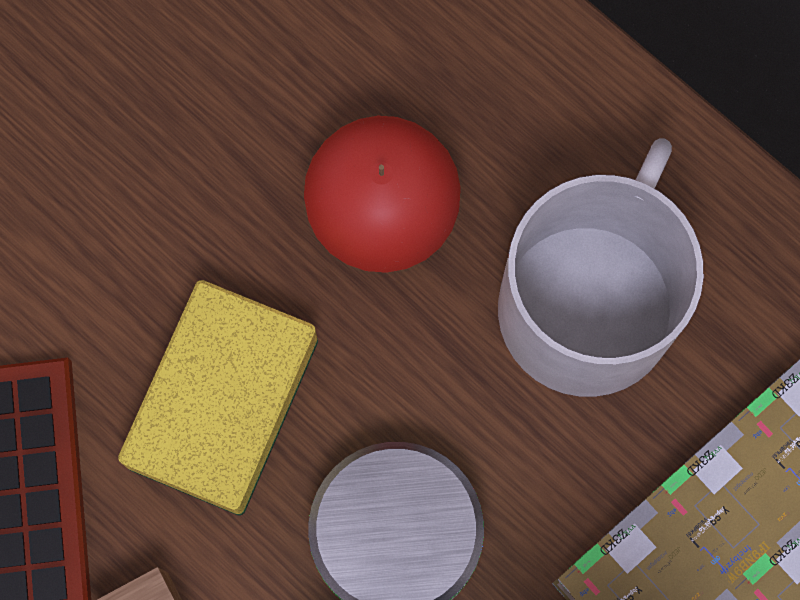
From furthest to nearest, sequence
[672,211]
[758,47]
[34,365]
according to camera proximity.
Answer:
1. [758,47]
2. [34,365]
3. [672,211]

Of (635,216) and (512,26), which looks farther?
(512,26)

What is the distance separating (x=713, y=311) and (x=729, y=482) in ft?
0.321

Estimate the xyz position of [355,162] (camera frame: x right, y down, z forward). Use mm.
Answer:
(-22, -66, 839)

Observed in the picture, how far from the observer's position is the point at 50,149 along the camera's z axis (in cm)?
91.5

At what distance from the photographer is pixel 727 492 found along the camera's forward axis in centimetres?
84.2

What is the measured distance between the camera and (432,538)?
0.835 m

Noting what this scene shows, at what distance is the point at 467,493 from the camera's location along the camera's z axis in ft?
2.754

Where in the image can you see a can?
(396, 525)

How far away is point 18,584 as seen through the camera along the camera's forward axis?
84.8 centimetres

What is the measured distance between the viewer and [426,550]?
83.3cm

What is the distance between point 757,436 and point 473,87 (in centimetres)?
23.7

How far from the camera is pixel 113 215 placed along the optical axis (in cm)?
90.7

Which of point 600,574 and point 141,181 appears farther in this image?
point 141,181

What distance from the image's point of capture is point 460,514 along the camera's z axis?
0.837 m

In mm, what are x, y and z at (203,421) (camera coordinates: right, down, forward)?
(-96, 59, 850)

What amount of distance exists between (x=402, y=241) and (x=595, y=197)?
9.6 centimetres

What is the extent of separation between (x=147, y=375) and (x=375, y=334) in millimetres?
118
